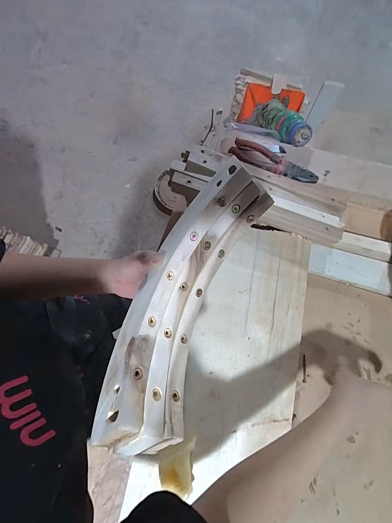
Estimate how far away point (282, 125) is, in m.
0.512
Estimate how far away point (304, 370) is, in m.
0.408
